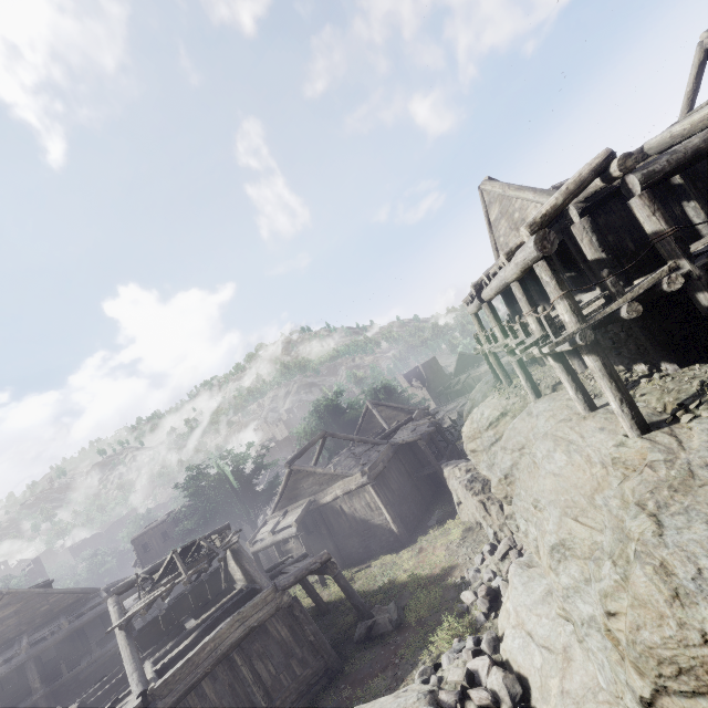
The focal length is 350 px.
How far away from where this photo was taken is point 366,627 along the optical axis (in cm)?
1363

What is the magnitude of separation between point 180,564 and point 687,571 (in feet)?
52.2

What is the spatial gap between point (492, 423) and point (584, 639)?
33.8ft

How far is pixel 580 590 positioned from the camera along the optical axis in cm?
749

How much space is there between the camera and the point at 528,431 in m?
12.7

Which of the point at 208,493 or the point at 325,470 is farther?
the point at 208,493

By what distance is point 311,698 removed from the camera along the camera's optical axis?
40.1 ft

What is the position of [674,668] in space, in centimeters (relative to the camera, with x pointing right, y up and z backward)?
(380, -373, -420)

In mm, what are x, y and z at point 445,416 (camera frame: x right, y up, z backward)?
(11021, -7548, -42750)

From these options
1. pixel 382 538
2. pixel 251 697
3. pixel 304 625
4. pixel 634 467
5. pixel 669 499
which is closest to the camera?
pixel 669 499

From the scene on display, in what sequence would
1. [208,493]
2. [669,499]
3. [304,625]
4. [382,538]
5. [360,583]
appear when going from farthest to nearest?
[208,493]
[382,538]
[360,583]
[304,625]
[669,499]

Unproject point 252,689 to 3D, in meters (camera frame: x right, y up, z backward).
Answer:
(-3.34, -11.07, -11.67)

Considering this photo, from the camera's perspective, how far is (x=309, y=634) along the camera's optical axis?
13141 millimetres

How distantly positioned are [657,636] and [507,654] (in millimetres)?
6149

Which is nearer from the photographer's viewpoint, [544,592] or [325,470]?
[544,592]

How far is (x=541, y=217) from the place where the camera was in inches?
325

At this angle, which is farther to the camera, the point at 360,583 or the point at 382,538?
the point at 382,538

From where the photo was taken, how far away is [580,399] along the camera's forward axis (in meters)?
10.1

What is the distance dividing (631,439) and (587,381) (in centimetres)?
532

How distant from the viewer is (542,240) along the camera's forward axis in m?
7.89

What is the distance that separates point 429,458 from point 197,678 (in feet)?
57.2

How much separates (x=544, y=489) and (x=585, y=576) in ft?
7.53

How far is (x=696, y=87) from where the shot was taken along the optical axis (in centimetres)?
1455
